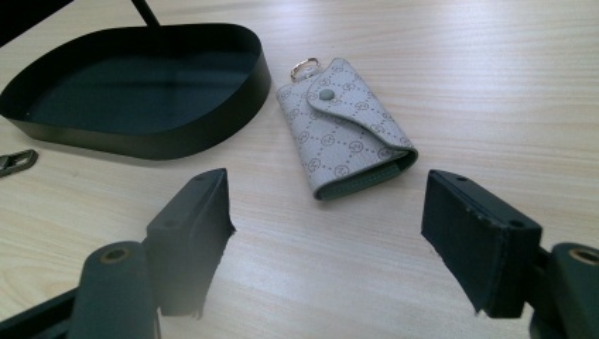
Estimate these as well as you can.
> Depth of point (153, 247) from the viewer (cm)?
6.8 cm.
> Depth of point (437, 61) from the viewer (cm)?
24.9 cm.
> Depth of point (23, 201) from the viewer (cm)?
24.6 cm.
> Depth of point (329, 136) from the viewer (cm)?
19.2 cm.
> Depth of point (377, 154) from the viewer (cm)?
17.7 cm.
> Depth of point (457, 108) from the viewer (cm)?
21.5 cm.
